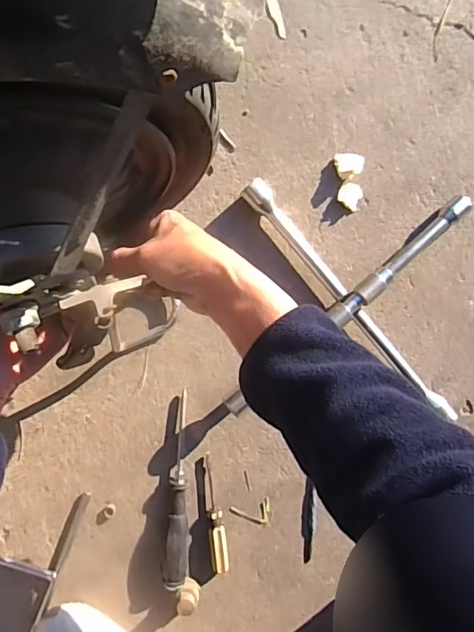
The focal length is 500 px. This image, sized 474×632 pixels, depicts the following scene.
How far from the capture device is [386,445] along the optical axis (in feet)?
0.969

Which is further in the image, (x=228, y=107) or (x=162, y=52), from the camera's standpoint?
(x=228, y=107)

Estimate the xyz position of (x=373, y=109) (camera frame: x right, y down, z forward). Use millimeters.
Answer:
(144, -217, 530)

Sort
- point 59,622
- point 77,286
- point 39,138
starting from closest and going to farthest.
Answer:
point 39,138, point 77,286, point 59,622

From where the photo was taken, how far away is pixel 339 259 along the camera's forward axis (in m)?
0.538

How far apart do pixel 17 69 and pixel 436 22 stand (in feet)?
1.635

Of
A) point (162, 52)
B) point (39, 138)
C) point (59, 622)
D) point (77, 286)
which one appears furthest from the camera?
point (59, 622)

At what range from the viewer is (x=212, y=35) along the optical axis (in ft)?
0.703

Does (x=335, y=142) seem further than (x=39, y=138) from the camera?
Yes

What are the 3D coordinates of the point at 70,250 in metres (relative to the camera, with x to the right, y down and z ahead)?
(-0.090, -0.036, 0.273)

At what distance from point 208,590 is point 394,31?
24.17 inches

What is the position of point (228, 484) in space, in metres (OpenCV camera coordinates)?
(-0.009, 0.178, 0.534)

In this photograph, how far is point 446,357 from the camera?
0.540 m

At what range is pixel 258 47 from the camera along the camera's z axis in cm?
52.5

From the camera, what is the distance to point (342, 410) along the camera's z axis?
31.1cm

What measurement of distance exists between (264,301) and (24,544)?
1.245 feet

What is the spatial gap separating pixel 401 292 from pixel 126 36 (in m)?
0.417

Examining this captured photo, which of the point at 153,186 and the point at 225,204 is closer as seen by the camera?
the point at 153,186

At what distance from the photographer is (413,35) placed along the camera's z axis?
525mm

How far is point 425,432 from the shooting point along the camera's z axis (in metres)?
0.295

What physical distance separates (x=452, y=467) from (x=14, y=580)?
0.456 m

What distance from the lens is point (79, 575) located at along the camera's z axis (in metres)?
0.517

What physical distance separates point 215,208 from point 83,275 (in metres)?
0.220
